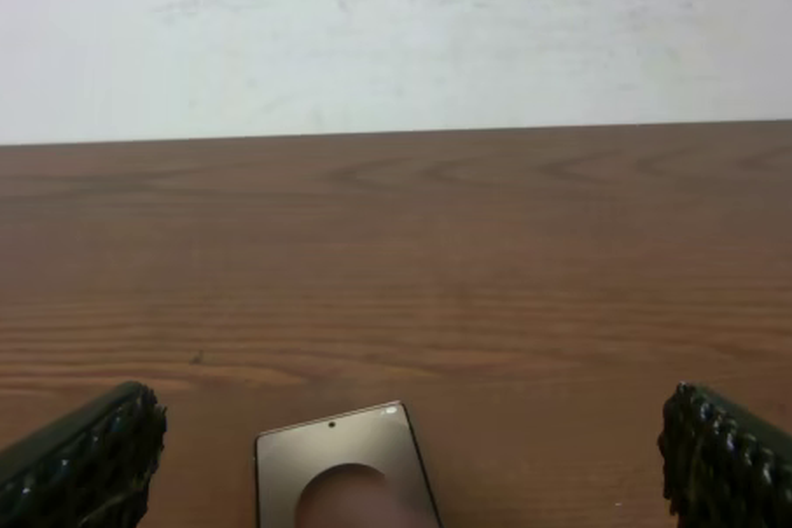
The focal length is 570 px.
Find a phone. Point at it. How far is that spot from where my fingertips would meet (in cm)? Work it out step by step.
Where the fingertips would meet: at (411, 416), depth ≈ 9.5 cm
Phone: at (340, 467), depth ≈ 26.4 cm
Forward = object depth − fingertip depth = 26.4 − 9.5 = 16.9 cm
Right of the fingertips ≈ -3.5 cm
Down from the fingertips ≈ 8.4 cm
Distance = √(forward² + right² + down²) = √(16.9² + (-3.5)² + 8.4²) = 19.2 cm
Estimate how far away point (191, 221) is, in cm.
45.6
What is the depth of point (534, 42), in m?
0.571
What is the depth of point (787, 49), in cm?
60.3
